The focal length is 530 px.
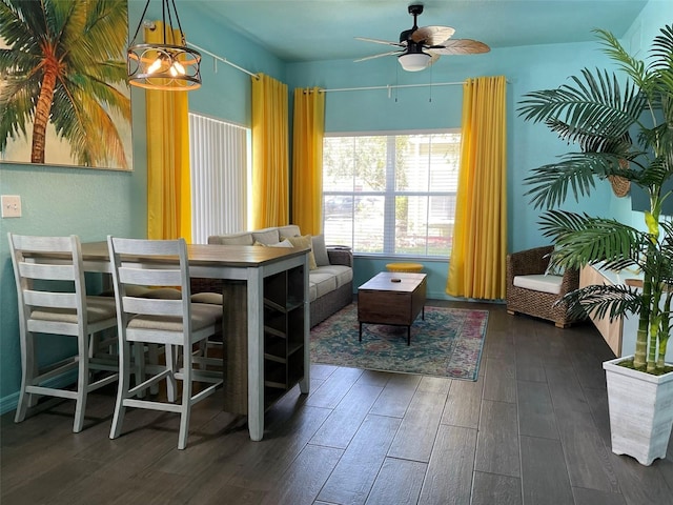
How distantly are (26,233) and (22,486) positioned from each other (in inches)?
57.1

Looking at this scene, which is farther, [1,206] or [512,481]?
[1,206]

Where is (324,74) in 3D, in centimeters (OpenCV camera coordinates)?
(-15, -220, 653)

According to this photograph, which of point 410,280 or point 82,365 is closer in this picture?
point 82,365

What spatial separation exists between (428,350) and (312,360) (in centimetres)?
93

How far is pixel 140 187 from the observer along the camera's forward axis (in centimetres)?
396

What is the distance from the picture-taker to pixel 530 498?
2.13m

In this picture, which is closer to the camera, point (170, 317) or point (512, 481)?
point (512, 481)

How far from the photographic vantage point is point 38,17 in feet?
9.80

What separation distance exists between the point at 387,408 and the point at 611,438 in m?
1.15

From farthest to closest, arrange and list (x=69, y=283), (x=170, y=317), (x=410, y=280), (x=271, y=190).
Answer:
(x=271, y=190) → (x=410, y=280) → (x=69, y=283) → (x=170, y=317)

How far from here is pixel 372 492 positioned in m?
2.17

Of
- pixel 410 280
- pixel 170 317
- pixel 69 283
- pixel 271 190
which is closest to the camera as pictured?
pixel 170 317

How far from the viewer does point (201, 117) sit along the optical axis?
4.89 m

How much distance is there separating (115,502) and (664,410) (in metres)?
2.41

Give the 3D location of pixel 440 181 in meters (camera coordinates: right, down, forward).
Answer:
(1.23, -0.85, 6.30)

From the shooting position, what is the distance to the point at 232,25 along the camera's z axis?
5125 mm

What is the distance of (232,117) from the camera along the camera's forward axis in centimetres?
537

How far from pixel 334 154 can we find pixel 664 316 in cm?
475

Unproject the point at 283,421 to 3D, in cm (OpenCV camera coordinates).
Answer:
(-29, 91, 285)

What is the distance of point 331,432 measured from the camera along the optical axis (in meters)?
2.72

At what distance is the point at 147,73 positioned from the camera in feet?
9.11

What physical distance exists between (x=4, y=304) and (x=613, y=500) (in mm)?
3152
